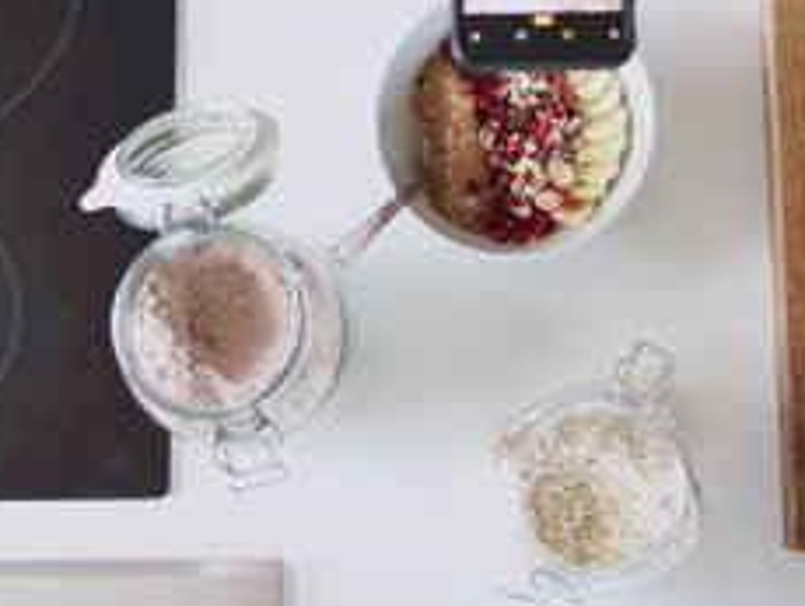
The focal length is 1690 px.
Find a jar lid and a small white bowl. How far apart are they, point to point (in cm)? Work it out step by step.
Jar lid: pixel (187, 166), depth ≈ 90.5 cm
Small white bowl: pixel (411, 145), depth ≈ 92.9 cm
Offset in the image plane ≈ 11.9 cm
Depth offset = 92.9 - 90.5 = 2.4 cm
Distance = √(offset in the image plane² + depth offset²) = √(11.9² + 2.4²) = 12.1 cm
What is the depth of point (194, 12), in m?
0.986
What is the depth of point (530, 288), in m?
0.958
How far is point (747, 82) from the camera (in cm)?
97.7
